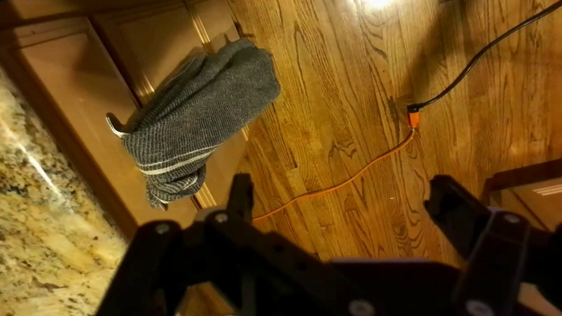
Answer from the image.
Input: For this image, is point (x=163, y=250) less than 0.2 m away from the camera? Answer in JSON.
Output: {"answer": true}
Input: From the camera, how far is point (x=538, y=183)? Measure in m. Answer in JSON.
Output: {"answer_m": 1.064}
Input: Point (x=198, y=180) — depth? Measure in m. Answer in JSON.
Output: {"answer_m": 0.413}
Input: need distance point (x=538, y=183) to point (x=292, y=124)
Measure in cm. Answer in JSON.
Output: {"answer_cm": 81.9}
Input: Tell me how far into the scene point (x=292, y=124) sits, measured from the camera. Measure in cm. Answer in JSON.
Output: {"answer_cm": 118.0}
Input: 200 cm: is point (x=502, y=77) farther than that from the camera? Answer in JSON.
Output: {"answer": false}
